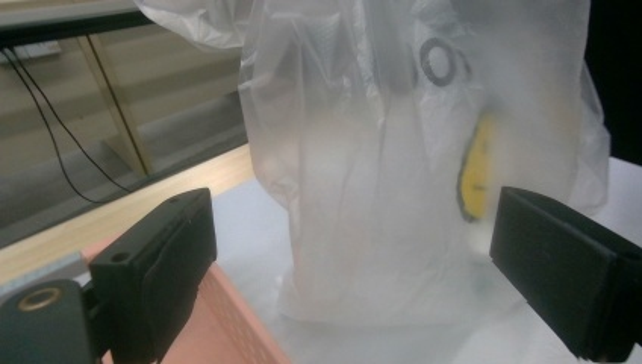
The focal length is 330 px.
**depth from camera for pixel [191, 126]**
Approximately 1.81 m.

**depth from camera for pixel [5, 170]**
Approximately 1.09 m.

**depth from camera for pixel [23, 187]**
Approximately 1.43 m.

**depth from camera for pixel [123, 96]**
Approximately 1.27 m.

